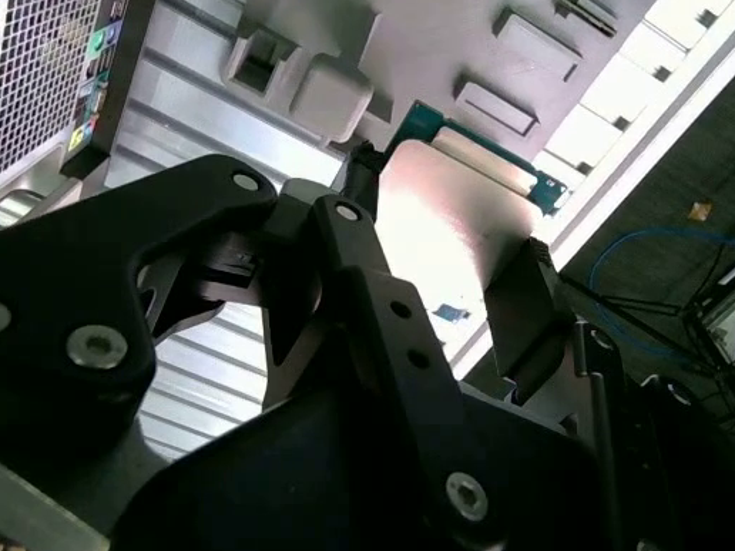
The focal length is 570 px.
**Which is nearer to us in this shot, point (77, 12) or point (30, 358)?**
point (30, 358)

**Relative to point (191, 182), how far back does point (571, 227) sit? In centimeters, please. A rough figure will do. Just the number.**
32

**quick q: point (120, 171) farther from cam than point (39, 474)?**
Yes

**How far is point (120, 171) to point (191, 182)? In centimeters, please. A rough figure will do. Just the number.**
37

**Depth to point (728, 276), please. In centimeters, please. A rough figure will do. Just the number.**
112

**How far is point (571, 227) located from point (30, 358)? In centimeters, please. A rough figure will do. Just the number.**
42

